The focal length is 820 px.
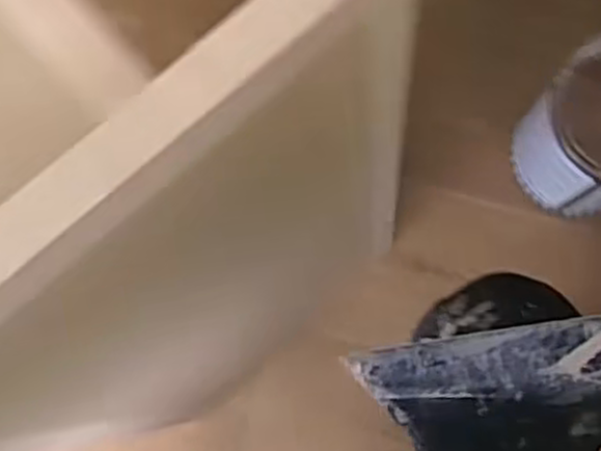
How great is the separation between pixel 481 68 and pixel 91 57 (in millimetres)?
656

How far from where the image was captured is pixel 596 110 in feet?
2.884

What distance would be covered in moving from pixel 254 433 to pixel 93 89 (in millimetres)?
695

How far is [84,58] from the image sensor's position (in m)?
0.344

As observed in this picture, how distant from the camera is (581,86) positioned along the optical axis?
2.915 feet

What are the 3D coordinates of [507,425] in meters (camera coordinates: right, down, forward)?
(0.086, 0.084, 0.331)

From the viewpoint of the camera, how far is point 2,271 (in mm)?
294

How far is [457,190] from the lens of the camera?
963 mm

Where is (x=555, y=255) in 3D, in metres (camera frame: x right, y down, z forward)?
(0.280, 0.032, 0.870)

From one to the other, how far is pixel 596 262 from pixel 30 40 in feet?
2.115

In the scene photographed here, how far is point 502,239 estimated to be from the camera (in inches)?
36.86

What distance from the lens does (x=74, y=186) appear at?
29.9 cm

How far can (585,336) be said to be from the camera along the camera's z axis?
0.300 meters

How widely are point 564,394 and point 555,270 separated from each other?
0.567 metres

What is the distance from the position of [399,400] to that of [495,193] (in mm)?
678

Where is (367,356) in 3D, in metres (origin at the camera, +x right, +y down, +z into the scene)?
(0.027, 0.052, 0.322)

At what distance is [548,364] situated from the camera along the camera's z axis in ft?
1.019
